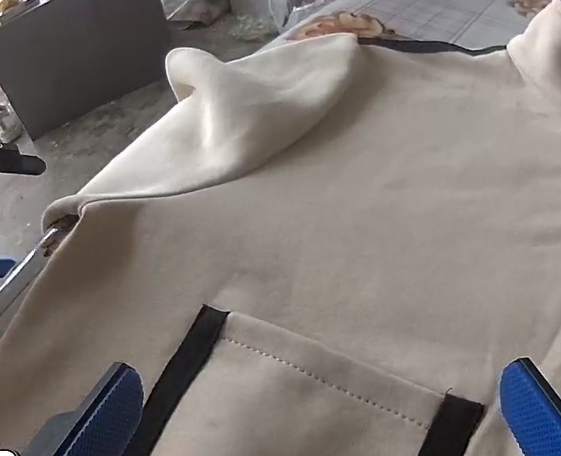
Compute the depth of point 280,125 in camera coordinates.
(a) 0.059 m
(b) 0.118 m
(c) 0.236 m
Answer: (c) 0.236 m
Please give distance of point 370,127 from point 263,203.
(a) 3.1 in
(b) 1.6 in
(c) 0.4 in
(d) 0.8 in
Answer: (a) 3.1 in
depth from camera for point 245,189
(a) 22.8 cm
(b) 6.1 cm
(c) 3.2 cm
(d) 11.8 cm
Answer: (a) 22.8 cm
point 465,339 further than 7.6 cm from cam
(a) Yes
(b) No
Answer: (a) Yes
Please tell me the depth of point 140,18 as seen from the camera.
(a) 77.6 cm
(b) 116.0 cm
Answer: (b) 116.0 cm
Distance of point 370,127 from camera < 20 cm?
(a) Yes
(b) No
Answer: (b) No
